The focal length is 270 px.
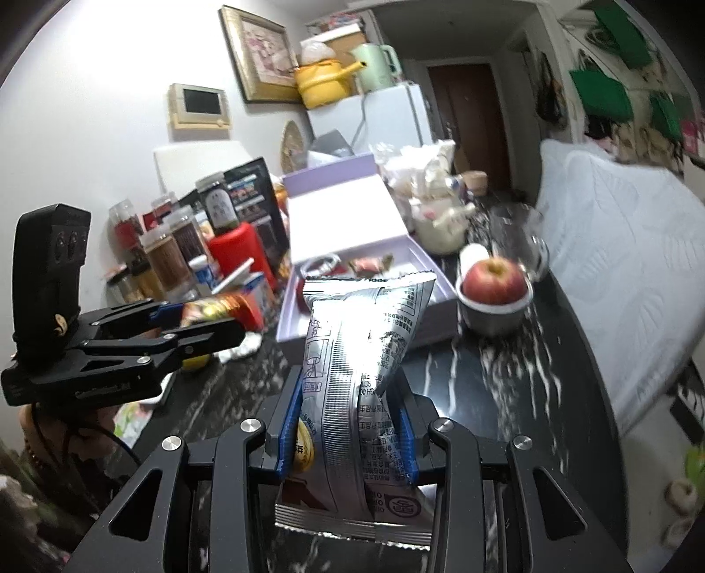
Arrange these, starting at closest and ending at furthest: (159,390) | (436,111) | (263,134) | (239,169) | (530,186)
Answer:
1. (159,390)
2. (239,169)
3. (263,134)
4. (530,186)
5. (436,111)

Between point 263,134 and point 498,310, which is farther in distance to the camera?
point 263,134

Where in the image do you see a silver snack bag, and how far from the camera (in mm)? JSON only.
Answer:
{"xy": [361, 353], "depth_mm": 88}

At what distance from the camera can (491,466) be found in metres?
0.062

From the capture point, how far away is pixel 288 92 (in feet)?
2.972

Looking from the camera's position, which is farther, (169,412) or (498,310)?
(169,412)

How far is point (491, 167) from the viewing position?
3050 mm

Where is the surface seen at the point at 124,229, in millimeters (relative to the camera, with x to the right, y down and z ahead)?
(-438, -140, 388)

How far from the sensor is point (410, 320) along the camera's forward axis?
10.2cm

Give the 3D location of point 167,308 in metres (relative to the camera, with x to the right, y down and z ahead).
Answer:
(-0.134, 0.006, 0.171)

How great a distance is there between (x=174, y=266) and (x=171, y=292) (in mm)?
44

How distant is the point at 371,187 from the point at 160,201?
44.8 cm

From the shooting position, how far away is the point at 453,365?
282 mm

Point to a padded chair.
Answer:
(617, 247)

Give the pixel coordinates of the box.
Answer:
(440, 284)

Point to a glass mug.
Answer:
(520, 247)

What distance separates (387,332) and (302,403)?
3.9 centimetres

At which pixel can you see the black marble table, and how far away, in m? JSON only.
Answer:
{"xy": [485, 388], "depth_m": 0.243}

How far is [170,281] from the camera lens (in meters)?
0.377

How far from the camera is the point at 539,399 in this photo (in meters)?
0.207

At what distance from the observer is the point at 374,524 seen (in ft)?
0.242

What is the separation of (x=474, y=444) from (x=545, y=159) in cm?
106.8
